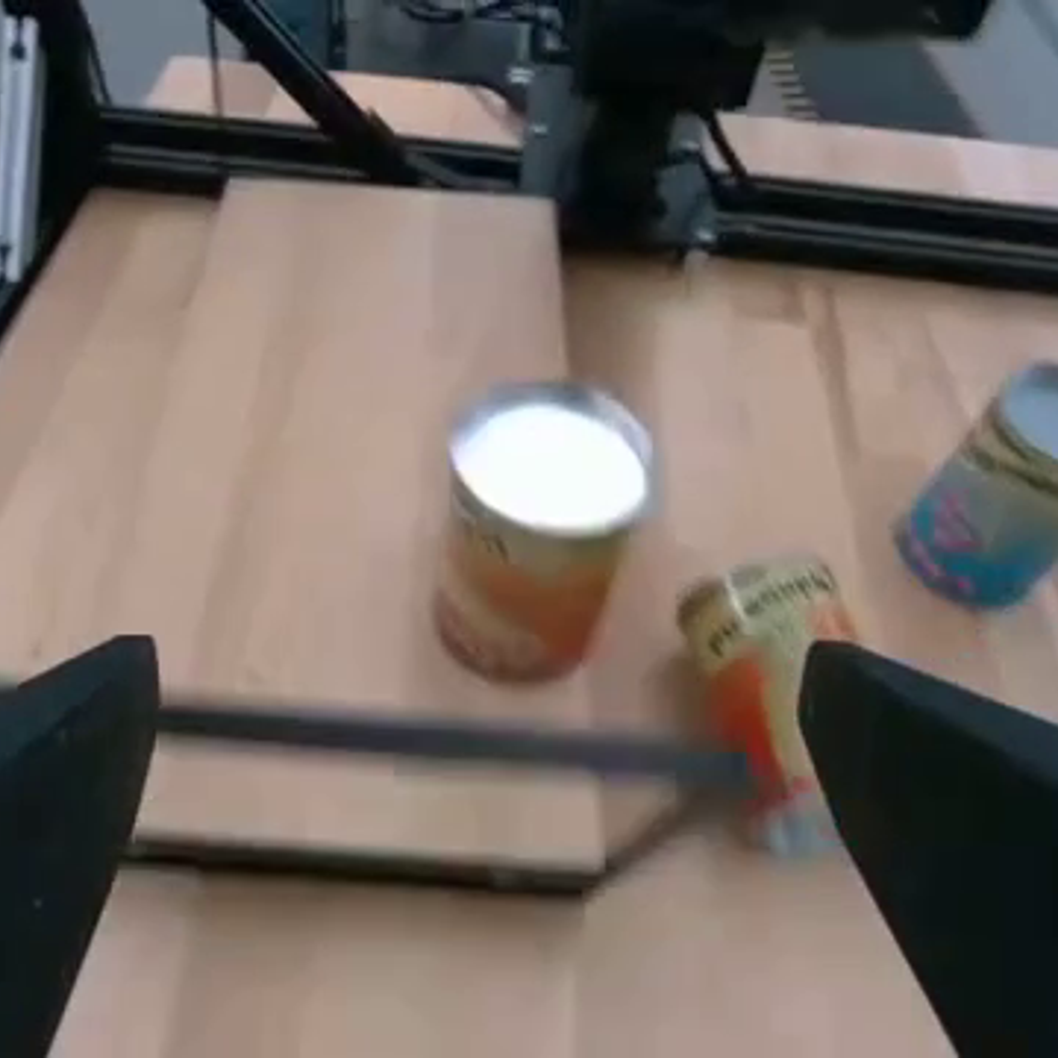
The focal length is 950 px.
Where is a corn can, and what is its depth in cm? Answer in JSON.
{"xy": [762, 612], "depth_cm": 37.2}
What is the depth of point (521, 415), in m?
0.322
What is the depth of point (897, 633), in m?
0.442
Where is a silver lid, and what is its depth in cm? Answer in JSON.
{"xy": [553, 454], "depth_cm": 31.2}
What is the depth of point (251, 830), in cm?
32.7
